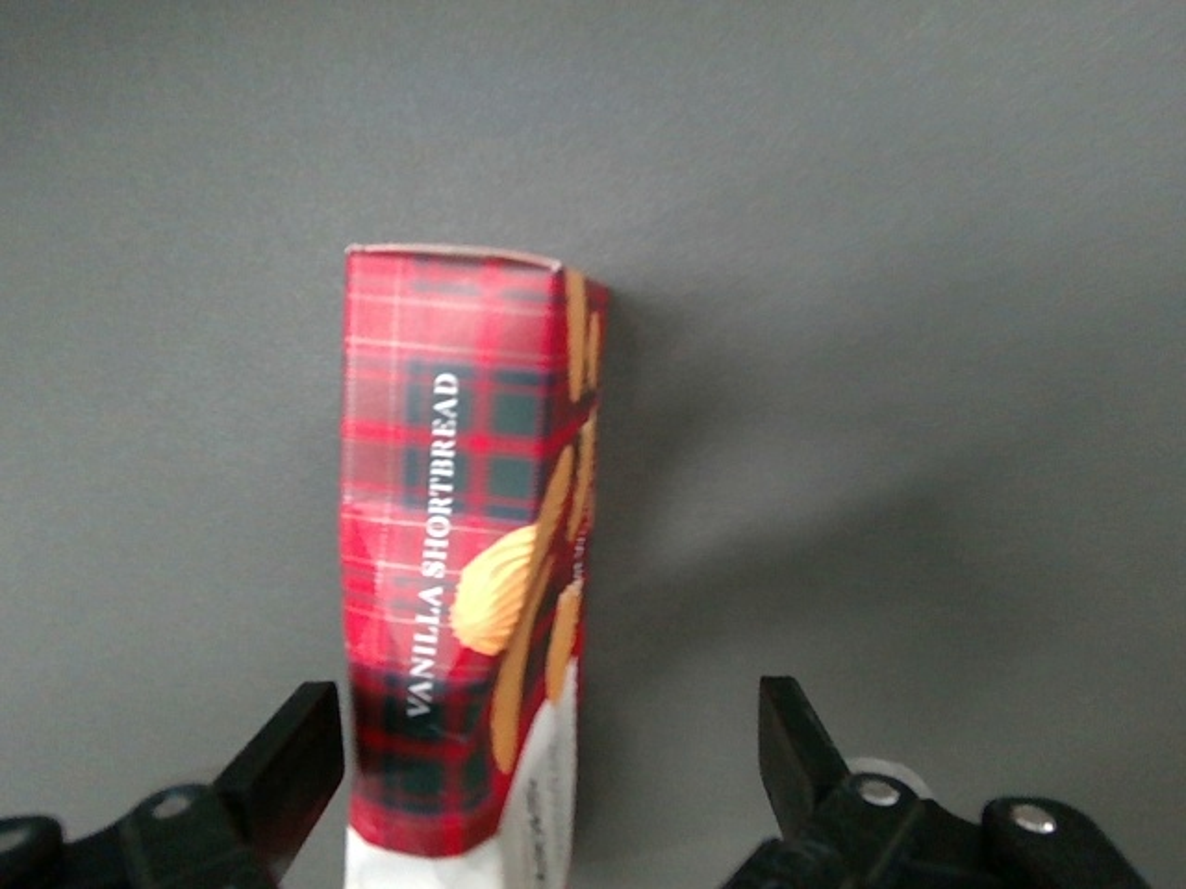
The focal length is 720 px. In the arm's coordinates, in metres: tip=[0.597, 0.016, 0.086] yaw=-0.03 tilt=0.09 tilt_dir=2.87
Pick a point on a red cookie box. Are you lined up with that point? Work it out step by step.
Red cookie box: pixel (464, 539)
Going straight down, the gripper lands at: (568, 617)
Gap right in the picture ≈ -0.011 m
Gap up in the picture ≈ 0.041 m
Picture right, in the arm's axes = (cos(yaw), sin(yaw)) = (cos(-0.03), sin(-0.03)) = (1.000, -0.030)
Picture up, in the arm's axes = (-sin(yaw), cos(yaw)) = (0.030, 1.000)
Move = gap right × picture right + gap up × picture up = -0.011 × (1.000, -0.030) + 0.041 × (0.030, 1.000) = (-0.010, 0.041) m
Target = tip + move = (0.597, 0.016) + (-0.010, 0.041) = (0.587, 0.057) m
Length of the move = √((-0.010)² + 0.041²) = 0.042 m
Lined up (within 0.02 m)? 0.042 ≥ 0.02, so no
